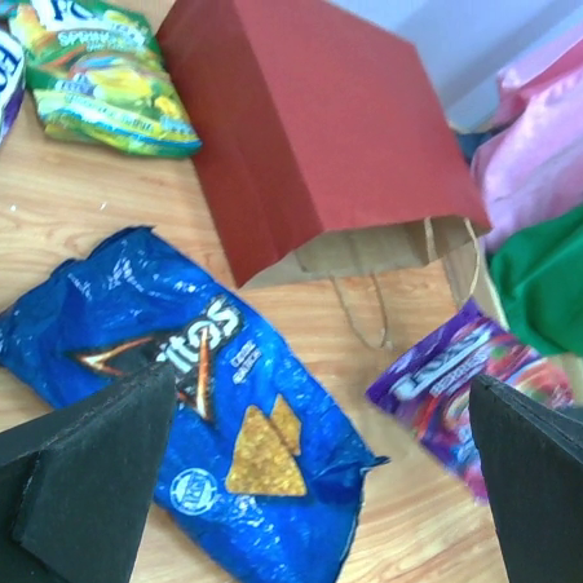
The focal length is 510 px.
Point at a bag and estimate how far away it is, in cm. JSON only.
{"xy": [266, 464], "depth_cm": 35.7}
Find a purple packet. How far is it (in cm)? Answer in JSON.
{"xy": [424, 388], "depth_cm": 40.0}
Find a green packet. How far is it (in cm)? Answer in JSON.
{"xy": [97, 76], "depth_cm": 39.7}
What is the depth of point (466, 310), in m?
0.421
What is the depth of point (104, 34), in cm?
42.1
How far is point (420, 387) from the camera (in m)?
0.402
